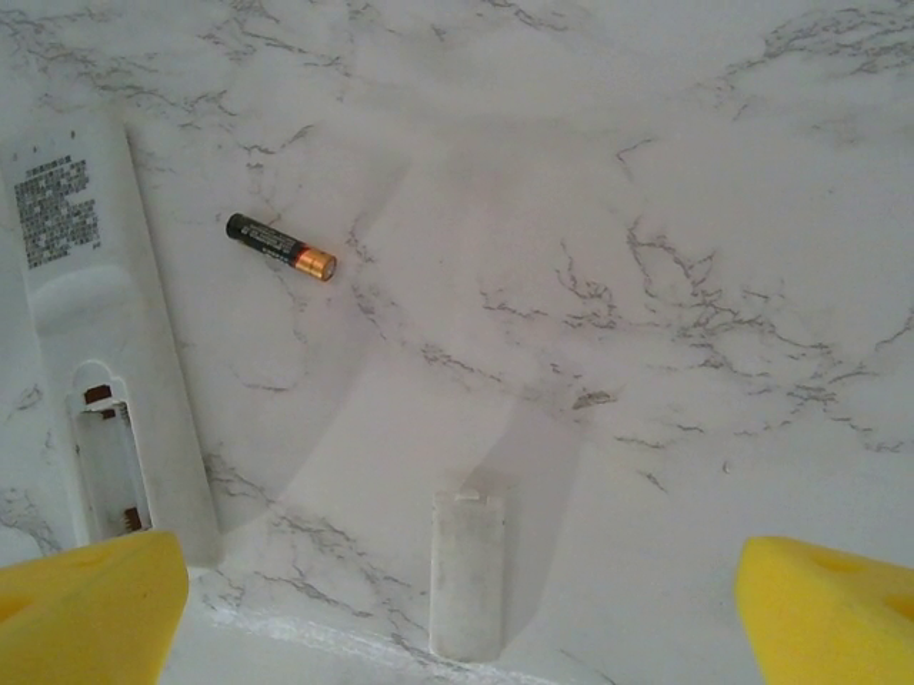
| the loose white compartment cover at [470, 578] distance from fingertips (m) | 0.11 |
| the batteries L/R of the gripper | left |
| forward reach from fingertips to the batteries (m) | 0.13 |
